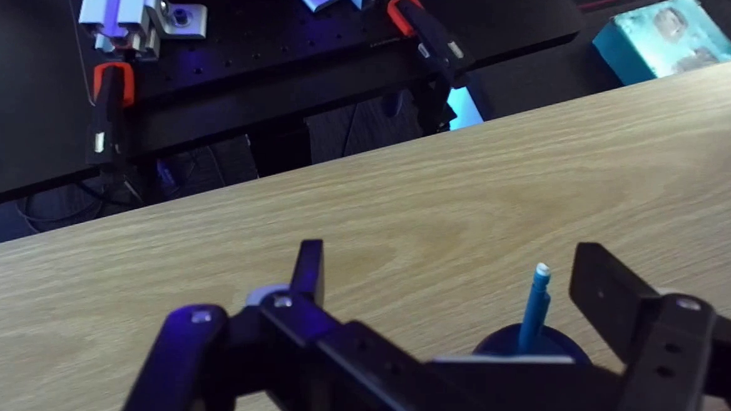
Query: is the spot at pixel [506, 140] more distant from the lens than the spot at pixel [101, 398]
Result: Yep.
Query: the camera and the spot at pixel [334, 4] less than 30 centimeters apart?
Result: Nope.
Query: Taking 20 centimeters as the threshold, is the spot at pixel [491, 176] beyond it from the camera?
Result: Yep.
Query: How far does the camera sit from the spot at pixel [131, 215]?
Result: ~35.2 centimeters.
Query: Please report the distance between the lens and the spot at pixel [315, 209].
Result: ~36.7 centimeters.
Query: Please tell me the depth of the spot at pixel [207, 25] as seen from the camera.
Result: ~40.0 centimeters.
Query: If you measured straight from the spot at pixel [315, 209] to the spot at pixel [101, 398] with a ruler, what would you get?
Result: ~19.5 centimeters.
